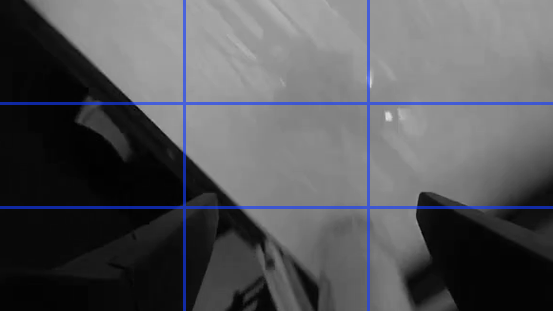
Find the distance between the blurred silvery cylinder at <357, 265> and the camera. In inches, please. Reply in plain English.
Estimated at 8.0 in.

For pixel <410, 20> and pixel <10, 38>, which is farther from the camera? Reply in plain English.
That would be pixel <10, 38>.

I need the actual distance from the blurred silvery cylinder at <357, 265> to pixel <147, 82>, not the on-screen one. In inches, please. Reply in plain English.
My estimate is 8.5 in.

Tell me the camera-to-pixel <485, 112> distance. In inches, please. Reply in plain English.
8.6 in from the camera.

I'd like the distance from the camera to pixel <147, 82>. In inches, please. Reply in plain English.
It's about 10.1 in away.

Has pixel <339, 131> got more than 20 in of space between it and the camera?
nope

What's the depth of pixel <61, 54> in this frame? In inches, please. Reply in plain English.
That's 10.3 in.

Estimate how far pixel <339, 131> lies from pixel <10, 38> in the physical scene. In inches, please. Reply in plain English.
Looks like 11.2 in.

